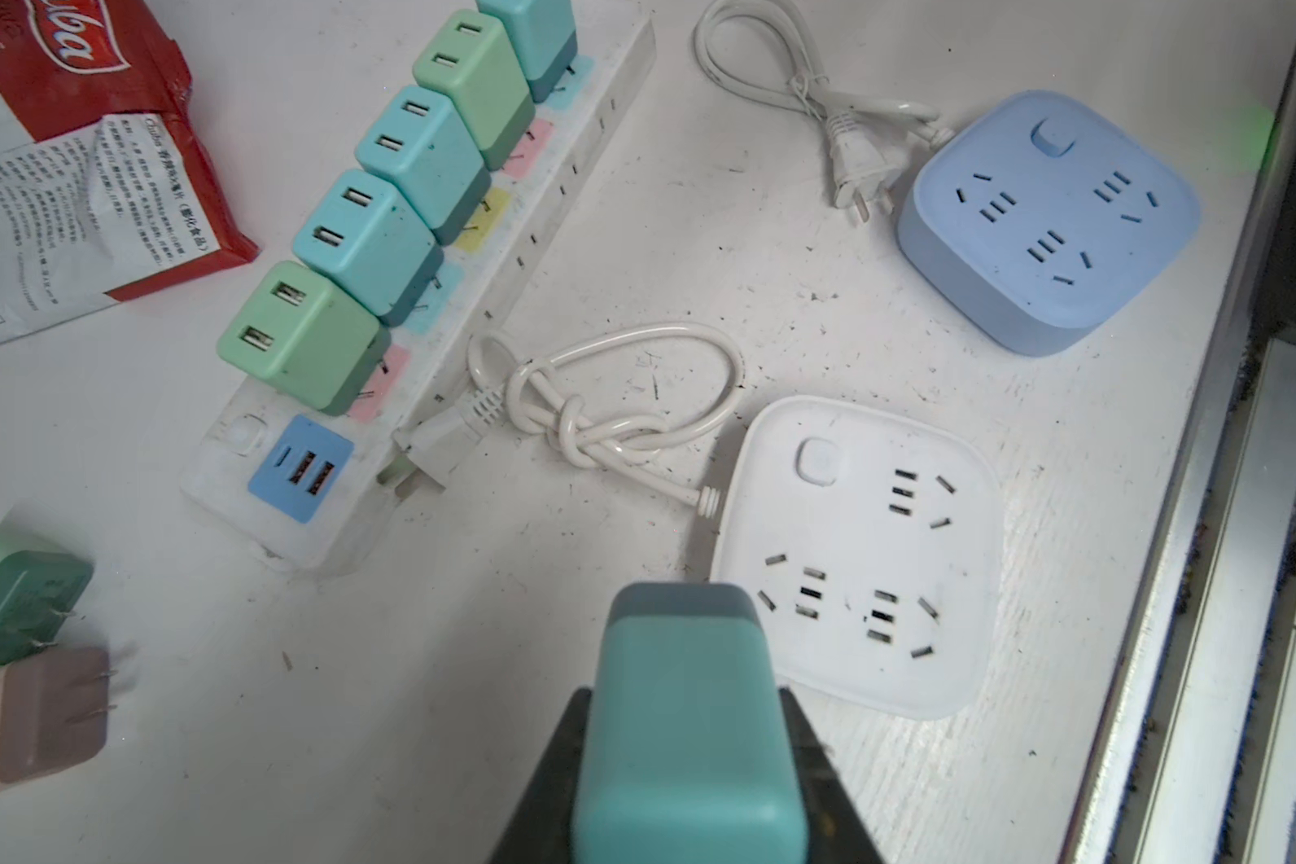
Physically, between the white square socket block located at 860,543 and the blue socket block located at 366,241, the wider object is the white square socket block.
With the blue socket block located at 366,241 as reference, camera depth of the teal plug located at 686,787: closer.
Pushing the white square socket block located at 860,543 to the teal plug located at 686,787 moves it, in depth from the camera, closer
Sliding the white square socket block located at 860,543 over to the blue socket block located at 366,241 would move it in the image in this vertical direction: up.
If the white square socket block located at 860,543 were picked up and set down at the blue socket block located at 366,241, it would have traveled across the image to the left.
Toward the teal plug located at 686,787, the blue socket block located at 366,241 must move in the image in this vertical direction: down.
